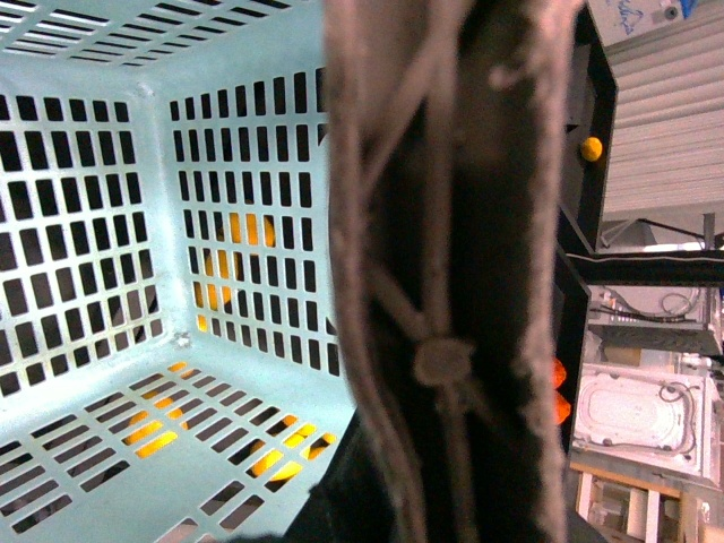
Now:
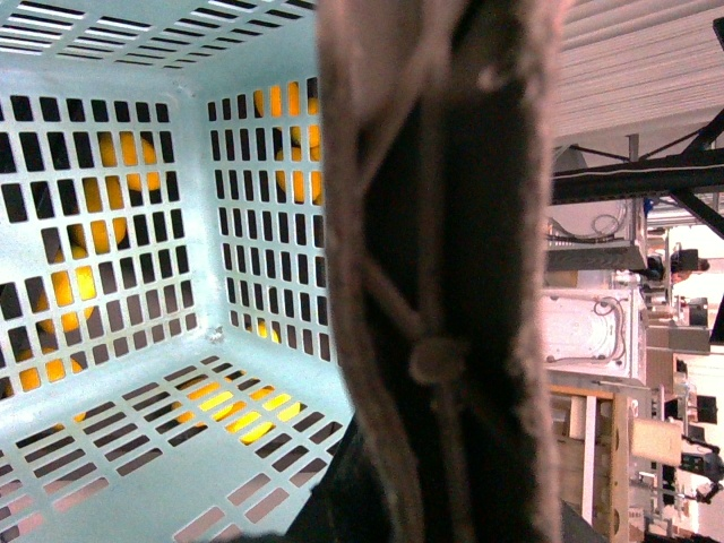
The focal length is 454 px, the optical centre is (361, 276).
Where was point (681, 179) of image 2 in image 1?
out of view
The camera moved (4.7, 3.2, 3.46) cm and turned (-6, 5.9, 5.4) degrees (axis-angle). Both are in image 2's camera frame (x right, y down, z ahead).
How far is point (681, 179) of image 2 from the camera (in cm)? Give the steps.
In image 1: out of view, so can't triangulate
Depth ~ 99.7 cm
